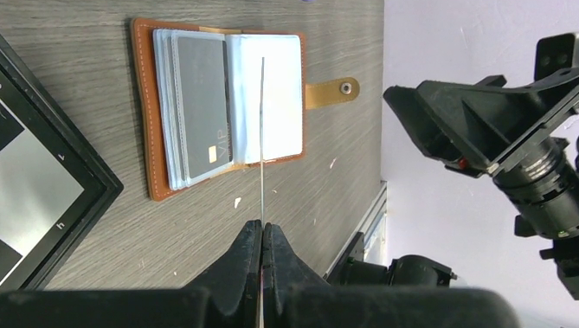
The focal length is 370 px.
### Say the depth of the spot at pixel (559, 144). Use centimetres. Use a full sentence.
Measured from the camera, the spot at pixel (559, 144) is 32.7 cm away.

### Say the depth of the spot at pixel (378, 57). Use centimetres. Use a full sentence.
Measured from the camera, the spot at pixel (378, 57) is 68.9 cm away.

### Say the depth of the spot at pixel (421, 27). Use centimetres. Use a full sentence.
Measured from the camera, the spot at pixel (421, 27) is 69.2 cm away.

